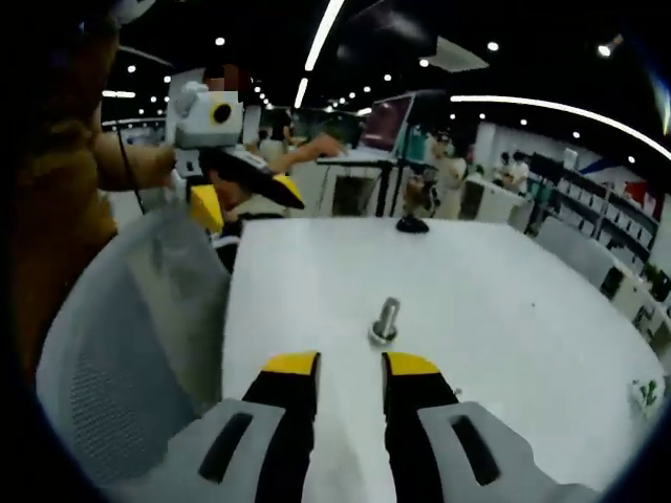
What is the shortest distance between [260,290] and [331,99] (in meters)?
5.087

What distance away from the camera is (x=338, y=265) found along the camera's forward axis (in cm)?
44.5

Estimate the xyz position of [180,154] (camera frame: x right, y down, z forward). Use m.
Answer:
(-0.179, -0.111, 0.177)

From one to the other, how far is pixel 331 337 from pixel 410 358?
0.673ft

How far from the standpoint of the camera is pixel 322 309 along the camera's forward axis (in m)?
0.329

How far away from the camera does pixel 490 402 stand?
18.5 cm

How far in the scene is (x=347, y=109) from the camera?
417.8 centimetres

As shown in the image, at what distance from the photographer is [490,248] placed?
2.012 feet

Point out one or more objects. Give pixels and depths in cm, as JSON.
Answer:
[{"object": "large bolt", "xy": [384, 320], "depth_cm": 26.0}]

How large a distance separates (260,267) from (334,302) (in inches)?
6.60

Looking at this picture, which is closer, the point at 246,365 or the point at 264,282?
the point at 246,365

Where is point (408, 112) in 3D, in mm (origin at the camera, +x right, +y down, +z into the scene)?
(207, -457, 582)

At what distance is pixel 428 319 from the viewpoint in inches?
12.84

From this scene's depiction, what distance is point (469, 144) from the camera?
147.55 inches

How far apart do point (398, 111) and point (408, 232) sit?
43.8 centimetres

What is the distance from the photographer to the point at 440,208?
2.143m

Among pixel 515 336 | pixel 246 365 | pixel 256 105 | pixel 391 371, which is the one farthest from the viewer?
pixel 256 105

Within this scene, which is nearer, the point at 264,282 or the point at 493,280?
the point at 264,282
